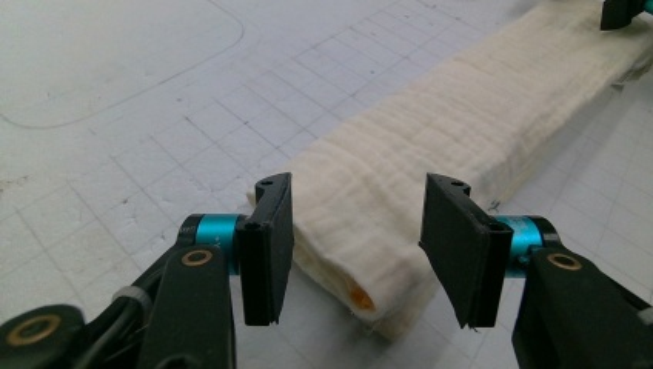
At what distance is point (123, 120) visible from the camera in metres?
0.168

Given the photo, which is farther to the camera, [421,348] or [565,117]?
[565,117]

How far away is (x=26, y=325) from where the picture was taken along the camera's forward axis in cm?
5.2

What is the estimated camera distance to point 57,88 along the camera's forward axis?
17.6cm

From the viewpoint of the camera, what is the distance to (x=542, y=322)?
0.061m

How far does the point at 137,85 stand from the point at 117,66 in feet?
0.071

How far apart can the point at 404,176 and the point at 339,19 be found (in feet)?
0.578

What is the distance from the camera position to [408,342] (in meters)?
0.122

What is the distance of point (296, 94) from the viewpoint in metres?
0.194

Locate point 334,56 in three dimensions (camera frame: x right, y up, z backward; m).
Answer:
(0.005, 0.085, -0.221)

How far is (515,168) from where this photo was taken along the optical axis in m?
0.160

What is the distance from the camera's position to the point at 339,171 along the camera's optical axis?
0.404 ft

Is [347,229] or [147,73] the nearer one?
[347,229]

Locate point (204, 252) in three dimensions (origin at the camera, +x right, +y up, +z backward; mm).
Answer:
(-25, -14, -69)

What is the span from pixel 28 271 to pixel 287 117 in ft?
0.415

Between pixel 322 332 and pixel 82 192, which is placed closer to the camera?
pixel 322 332

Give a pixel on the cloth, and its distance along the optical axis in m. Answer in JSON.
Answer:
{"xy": [431, 146], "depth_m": 0.141}

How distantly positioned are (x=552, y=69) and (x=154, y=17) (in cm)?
25.5
